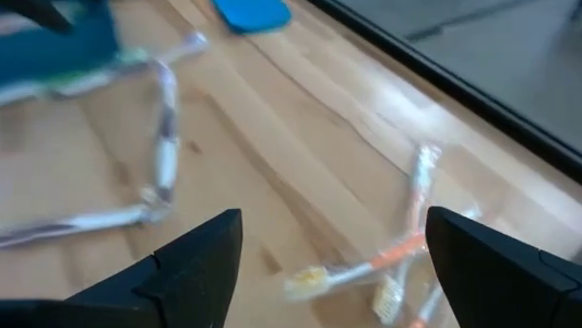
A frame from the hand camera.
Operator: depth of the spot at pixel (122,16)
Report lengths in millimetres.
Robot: That's 521 millimetres.
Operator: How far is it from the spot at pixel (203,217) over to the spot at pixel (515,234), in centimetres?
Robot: Approximately 25.5 centimetres.
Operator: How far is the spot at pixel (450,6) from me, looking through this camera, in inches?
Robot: Roughly 95.2 inches from the viewpoint.
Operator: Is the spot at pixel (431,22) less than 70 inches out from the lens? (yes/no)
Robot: No
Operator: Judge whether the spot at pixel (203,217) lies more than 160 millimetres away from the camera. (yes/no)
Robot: Yes
